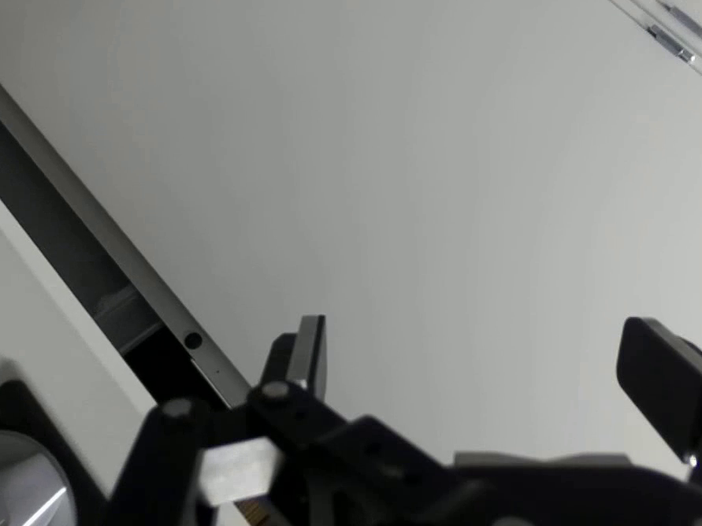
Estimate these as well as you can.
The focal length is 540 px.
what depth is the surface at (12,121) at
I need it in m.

0.534 metres

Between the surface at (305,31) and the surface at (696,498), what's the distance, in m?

0.602 metres

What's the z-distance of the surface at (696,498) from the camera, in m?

0.075 metres

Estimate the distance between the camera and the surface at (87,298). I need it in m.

0.517 metres

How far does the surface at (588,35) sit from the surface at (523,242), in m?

0.278 metres

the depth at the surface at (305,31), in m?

0.595 metres

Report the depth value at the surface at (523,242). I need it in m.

0.522 metres

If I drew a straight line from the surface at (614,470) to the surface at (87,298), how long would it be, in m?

0.519 metres

